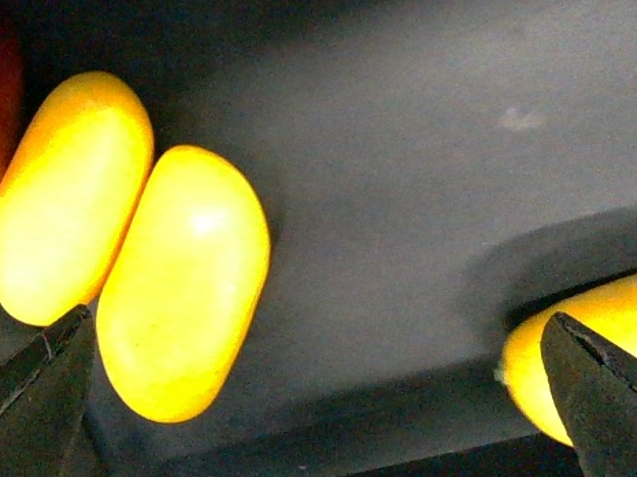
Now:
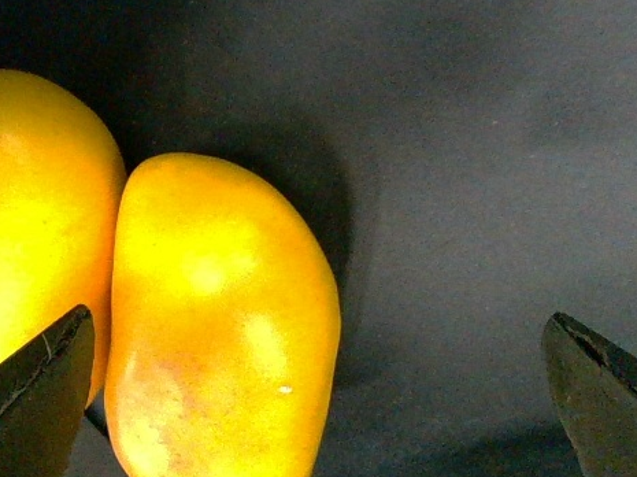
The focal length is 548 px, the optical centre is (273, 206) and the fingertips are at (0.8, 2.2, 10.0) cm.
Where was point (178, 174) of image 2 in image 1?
[196, 158]
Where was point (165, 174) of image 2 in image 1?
[188, 156]
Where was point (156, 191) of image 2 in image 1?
[181, 165]
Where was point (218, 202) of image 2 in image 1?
[214, 181]
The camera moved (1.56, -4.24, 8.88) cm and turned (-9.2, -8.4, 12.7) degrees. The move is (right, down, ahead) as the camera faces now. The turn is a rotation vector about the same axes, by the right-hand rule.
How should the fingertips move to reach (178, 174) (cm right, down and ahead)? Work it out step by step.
In image 1: (196, 158)
Lens distortion: small
Corrected for the turn = (196, 158) rotated by (9.2, 8.4, -12.7) degrees = (257, 79)
Parallax in y = 79 − 174 = -95 px
Pixels from centre = 79 − 206 = -127 px
Depth = (focal length × move down − pixels from centre × move ahead) / parallax = (548 × (-4.24) − (-127) × 8.88) / (-95) = (-2323.52 − (-1127.76)) / (-95) = -1195.76 / (-95) = 12.6 cm
Right of the camera = (x − centre x) × depth / focal length = (178 − 273) × 12.6 / 548 = -2.2 cm
Down from the camera = (y − centre y) × depth / focal length = (174 − 206) × 12.6 / 548 = -0.7 cm
Offset = (right, down, depth) − fingertips = (-2.2, -0.7, 12.6) − (0.8, 2.2, 10.0) = (-3.0, -2.9, 2.6) cm
Is that point where the fingertips would close? no
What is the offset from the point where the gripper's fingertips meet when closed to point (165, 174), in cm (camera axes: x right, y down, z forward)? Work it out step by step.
In image 1: (188, 156)
Lens distortion: small
Corrected for the turn = (188, 156) rotated by (9.2, 8.4, -12.7) degrees = (249, 79)
Parallax in y = 79 − 174 = -95 px
Pixels from centre = 79 − 206 = -127 px
Depth = (focal length × move down − pixels from centre × move ahead) / parallax = (548 × (-4.24) − (-127) × 8.88) / (-95) = (-2323.52 − (-1127.76)) / (-95) = -1195.76 / (-95) = 12.6 cm
Right of the camera = (x − centre x) × depth / focal length = (165 − 273) × 12.6 / 548 = -2.5 cm
Down from the camera = (y − centre y) × depth / focal length = (174 − 206) × 12.6 / 548 = -0.7 cm
Offset = (right, down, depth) − fingertips = (-2.5, -0.7, 12.6) − (0.8, 2.2, 10.0) = (-3.3, -2.9, 2.6) cm
Is that point where the fingertips would close? no
